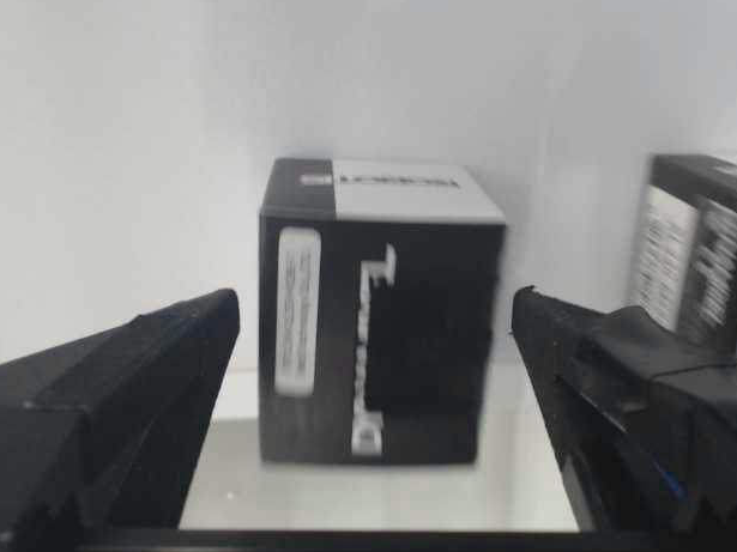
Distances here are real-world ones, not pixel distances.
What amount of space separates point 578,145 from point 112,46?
11.8 centimetres

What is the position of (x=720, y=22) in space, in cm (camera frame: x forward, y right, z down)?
(19.2, 8.6, -6.2)

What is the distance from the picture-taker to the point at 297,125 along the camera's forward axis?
196mm

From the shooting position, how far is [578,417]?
13.3cm

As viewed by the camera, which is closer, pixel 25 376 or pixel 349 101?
pixel 25 376

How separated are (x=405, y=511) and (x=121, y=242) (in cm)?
18.4

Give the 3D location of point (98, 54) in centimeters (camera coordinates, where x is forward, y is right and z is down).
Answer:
(18.6, -6.4, -5.3)

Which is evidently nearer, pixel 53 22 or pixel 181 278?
pixel 53 22

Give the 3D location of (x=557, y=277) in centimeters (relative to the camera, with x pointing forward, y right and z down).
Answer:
(21.6, 5.2, 0.0)

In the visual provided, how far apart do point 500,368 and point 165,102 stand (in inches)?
4.64

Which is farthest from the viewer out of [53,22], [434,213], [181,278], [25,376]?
[181,278]

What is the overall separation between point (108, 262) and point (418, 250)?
0.310ft

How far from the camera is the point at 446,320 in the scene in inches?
6.43

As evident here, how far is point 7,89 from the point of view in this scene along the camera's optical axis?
0.188 meters

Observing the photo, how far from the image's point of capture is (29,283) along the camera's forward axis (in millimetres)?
209

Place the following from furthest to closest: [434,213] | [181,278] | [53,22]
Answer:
[181,278]
[53,22]
[434,213]

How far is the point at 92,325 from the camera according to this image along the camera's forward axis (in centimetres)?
21.5

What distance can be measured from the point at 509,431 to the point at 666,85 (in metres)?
0.160

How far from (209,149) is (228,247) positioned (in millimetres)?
27

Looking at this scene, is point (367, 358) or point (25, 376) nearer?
point (25, 376)

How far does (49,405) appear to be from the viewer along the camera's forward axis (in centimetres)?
8.5

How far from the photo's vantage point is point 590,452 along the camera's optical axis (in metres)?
0.128

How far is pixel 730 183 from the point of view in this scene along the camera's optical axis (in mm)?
169
